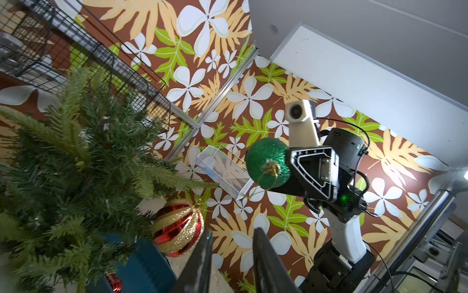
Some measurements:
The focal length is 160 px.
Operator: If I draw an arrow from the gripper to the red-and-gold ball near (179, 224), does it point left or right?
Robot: Left
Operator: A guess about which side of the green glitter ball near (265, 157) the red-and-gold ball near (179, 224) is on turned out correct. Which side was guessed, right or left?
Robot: Left
